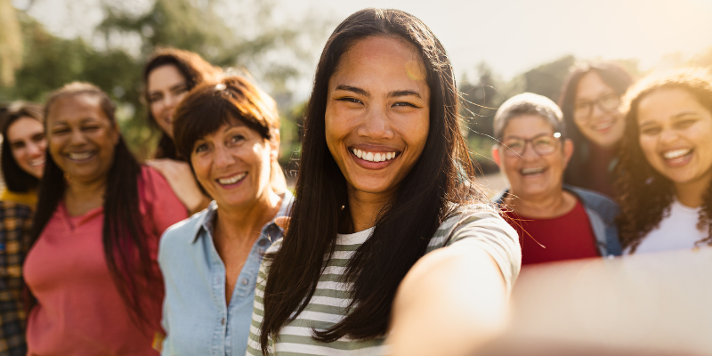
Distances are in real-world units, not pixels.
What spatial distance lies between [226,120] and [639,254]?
2266 millimetres

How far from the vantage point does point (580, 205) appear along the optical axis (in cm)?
263

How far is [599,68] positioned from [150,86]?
349cm

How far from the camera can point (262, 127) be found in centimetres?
237

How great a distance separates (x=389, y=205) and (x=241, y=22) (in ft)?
59.0

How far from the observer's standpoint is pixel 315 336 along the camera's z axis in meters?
1.34

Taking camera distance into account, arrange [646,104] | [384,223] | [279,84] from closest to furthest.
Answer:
[384,223] < [646,104] < [279,84]

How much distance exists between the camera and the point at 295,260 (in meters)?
1.56

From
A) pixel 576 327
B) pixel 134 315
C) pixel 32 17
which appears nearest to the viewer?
pixel 576 327

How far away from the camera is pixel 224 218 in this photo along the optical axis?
95.1 inches

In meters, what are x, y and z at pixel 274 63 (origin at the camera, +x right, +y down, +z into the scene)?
(-3.42, -4.80, 17.97)

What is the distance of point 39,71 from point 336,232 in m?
17.4

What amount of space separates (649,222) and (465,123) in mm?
1339

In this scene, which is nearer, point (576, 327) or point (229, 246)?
point (576, 327)

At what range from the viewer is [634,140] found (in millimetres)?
2387

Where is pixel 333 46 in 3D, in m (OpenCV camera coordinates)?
(-0.08, -0.46, 1.50)

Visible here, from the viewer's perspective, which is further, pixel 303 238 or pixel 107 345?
pixel 107 345

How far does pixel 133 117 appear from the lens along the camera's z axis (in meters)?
16.7

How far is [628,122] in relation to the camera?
7.88 feet

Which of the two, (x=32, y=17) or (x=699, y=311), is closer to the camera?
(x=699, y=311)

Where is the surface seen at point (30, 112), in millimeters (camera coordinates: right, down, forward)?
(-2856, -574, 3760)

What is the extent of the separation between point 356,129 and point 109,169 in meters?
2.39

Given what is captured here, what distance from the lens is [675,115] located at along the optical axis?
2.11 metres
